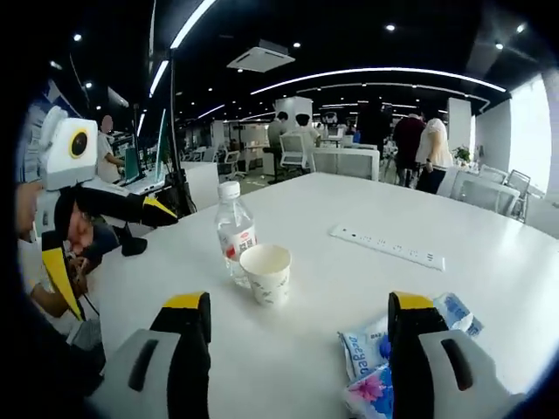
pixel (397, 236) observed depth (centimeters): 43.8
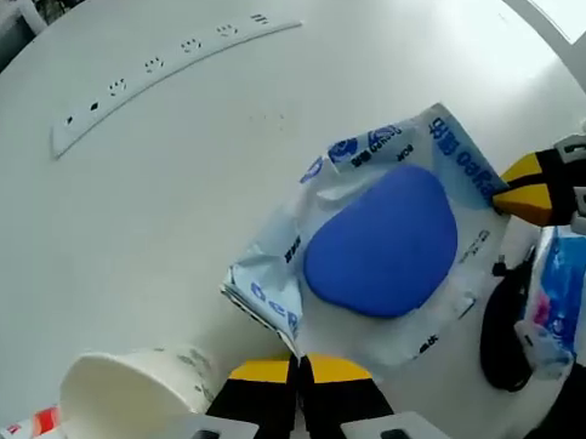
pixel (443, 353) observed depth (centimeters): 14.7
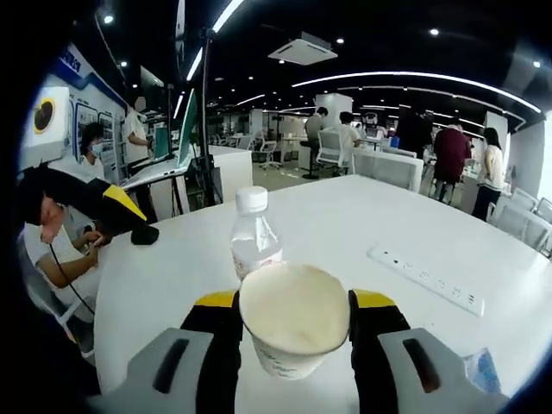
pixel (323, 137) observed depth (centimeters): 308.6
